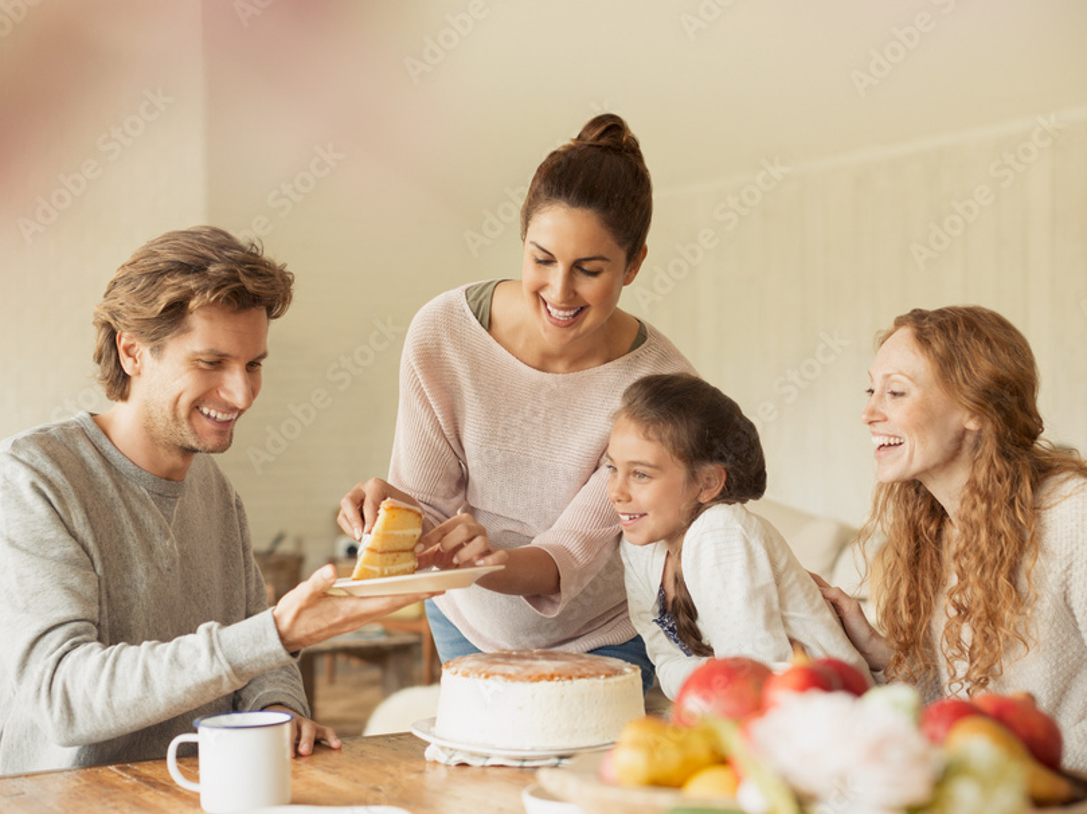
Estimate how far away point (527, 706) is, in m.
1.57
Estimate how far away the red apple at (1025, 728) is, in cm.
87.1
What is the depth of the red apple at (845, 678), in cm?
95.8
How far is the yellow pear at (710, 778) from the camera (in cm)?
83.0
